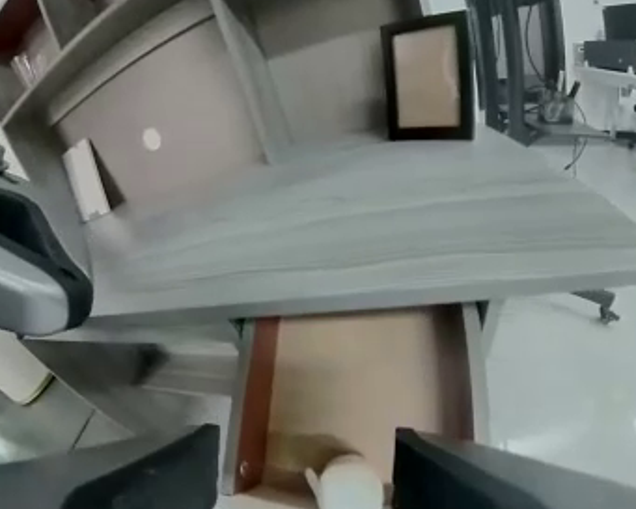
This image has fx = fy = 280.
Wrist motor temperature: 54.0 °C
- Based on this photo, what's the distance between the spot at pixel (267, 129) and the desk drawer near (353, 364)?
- about 36.2 cm
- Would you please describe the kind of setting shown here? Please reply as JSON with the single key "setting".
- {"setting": "indoor room with a grey wood-grain desk"}
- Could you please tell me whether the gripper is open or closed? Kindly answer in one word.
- Open
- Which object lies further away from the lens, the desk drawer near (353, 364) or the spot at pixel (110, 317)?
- the desk drawer near (353, 364)
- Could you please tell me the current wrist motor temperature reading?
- The wrist motor temperature is 54.0 °C.
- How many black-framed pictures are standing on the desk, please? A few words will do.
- Just one frame
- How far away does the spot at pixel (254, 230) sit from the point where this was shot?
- about 23.4 cm
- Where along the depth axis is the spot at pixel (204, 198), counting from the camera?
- about 39.3 cm
